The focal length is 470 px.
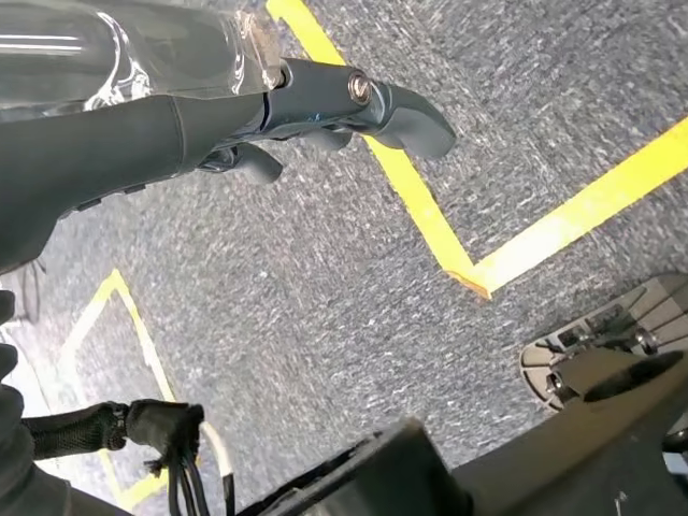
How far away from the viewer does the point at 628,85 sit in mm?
493

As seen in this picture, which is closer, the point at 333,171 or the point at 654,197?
the point at 654,197

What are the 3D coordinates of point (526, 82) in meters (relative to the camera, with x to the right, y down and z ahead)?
(0.214, -0.207, 0.547)

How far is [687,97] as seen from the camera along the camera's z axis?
1.534 ft

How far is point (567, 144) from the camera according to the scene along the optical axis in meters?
0.53

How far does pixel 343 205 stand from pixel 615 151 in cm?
35.9

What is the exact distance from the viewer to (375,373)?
701 mm

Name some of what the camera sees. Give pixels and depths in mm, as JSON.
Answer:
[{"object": "carpet", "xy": [325, 291], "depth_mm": 742}]

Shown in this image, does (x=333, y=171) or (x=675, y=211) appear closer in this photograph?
(x=675, y=211)

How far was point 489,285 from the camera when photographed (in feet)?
1.95

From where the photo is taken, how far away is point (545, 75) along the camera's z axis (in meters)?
0.54

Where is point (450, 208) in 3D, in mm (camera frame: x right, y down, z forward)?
(139, -65, 612)

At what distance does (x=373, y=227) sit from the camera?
68.2cm

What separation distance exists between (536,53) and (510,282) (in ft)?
0.89

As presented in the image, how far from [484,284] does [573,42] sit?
0.969 ft

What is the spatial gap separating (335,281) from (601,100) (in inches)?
16.58

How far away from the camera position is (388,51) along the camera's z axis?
638mm
